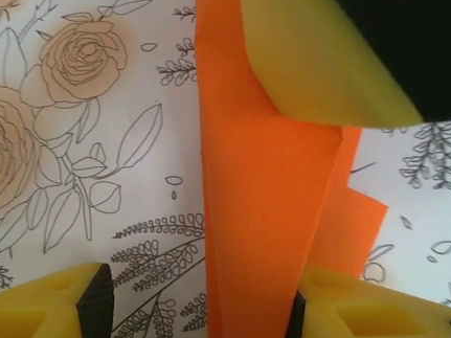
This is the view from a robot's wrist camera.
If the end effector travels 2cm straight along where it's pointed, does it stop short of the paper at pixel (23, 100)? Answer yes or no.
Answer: yes
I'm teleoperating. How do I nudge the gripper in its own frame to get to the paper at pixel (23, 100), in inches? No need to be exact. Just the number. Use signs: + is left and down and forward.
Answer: [2, -1, 2]
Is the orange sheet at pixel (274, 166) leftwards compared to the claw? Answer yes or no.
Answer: no
